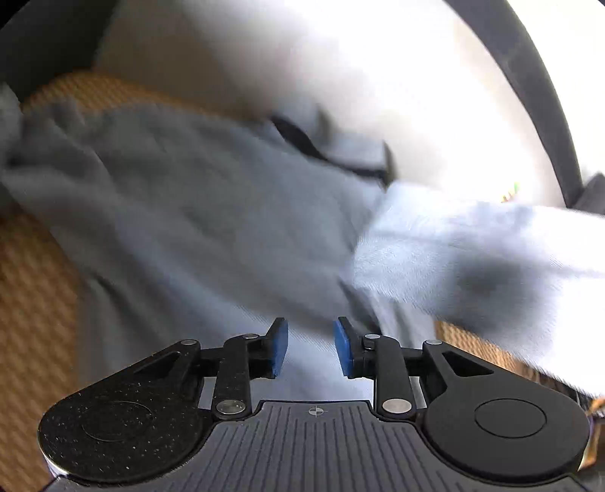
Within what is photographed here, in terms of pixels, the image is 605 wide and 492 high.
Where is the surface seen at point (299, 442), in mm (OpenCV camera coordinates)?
(-2, 38, 47)

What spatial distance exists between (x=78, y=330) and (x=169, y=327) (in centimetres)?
6.9

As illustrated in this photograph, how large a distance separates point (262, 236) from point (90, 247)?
149 mm

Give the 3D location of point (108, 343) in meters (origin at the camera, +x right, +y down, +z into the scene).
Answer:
(-0.132, 0.059, 0.145)

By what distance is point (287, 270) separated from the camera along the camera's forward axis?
0.818 ft

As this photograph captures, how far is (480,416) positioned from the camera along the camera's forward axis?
4.8 centimetres

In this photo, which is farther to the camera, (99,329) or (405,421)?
(99,329)

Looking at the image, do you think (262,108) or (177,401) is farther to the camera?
(262,108)

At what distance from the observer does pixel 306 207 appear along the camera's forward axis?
30.0 cm

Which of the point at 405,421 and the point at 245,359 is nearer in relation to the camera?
the point at 405,421

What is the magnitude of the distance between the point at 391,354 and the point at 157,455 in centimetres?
7.5

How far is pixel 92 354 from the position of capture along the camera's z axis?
0.135 meters

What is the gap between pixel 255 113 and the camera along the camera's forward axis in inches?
13.55

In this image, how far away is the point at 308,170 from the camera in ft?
1.073

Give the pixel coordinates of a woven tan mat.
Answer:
(34, 303)

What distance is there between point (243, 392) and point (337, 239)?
25.3 centimetres

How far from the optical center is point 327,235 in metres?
0.301

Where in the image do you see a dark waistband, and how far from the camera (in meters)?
(303, 144), 0.339 meters

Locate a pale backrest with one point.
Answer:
[303,64]

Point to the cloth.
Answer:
[473,257]

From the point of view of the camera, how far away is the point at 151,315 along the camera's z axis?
0.168m

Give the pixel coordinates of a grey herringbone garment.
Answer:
[212, 197]
